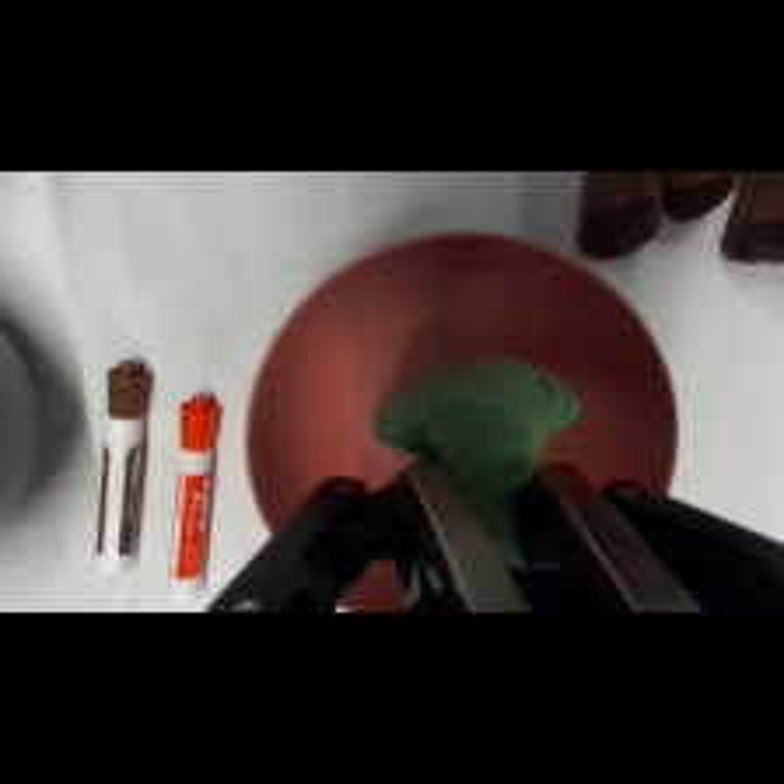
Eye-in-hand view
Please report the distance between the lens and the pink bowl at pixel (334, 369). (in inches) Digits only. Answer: 8.3
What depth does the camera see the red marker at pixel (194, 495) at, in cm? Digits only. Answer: 23.2
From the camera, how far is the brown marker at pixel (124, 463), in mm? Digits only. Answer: 230
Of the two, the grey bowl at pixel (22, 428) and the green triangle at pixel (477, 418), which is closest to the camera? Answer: green triangle
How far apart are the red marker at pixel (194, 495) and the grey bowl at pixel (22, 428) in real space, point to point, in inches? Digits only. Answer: 3.3
